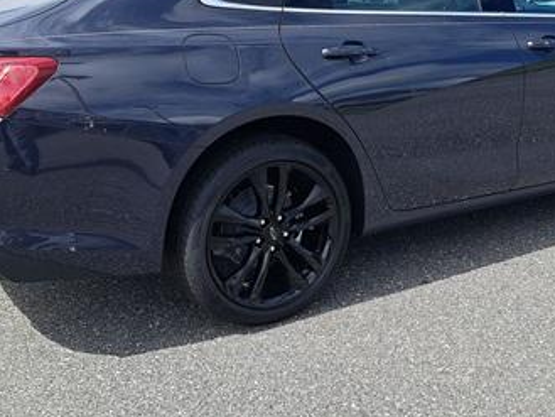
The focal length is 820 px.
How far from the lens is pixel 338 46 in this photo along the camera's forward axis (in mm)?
3256

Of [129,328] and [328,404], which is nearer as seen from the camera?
[328,404]

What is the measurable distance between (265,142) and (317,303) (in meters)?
0.79

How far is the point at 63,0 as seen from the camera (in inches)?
117

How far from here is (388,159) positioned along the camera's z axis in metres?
3.47

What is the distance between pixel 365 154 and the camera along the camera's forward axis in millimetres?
3404

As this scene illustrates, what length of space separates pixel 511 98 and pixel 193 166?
1.60m

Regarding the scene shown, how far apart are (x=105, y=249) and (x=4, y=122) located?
0.57 m

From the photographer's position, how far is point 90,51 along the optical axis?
2821 millimetres

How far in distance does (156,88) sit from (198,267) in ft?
2.32

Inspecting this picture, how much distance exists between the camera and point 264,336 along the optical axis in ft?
10.8

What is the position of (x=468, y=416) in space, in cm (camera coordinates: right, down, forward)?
(63, 68, 269)

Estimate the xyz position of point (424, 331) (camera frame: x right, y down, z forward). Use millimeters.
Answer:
(584, 487, 3251)

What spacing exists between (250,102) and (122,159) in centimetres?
51

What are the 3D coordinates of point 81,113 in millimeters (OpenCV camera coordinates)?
(-661, -322, 2803)

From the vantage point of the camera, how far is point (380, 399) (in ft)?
9.20

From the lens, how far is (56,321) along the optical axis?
3441 mm

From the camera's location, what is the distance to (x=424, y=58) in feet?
11.3

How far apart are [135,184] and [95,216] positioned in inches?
7.1

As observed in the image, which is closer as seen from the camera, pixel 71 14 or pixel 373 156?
pixel 71 14

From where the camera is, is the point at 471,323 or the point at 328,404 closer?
the point at 328,404
